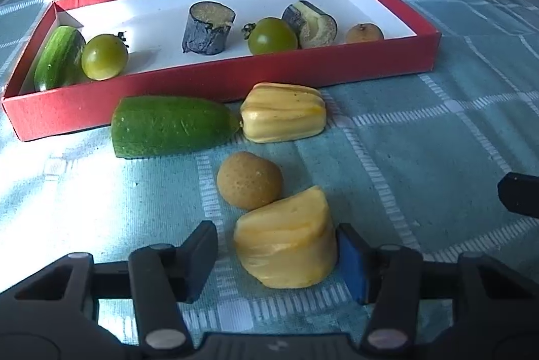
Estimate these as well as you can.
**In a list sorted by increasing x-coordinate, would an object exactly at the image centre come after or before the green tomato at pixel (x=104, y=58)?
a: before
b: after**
b

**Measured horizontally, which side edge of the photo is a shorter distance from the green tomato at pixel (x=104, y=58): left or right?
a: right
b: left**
b

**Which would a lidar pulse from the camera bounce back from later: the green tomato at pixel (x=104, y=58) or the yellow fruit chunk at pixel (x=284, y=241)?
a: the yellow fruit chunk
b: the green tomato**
b

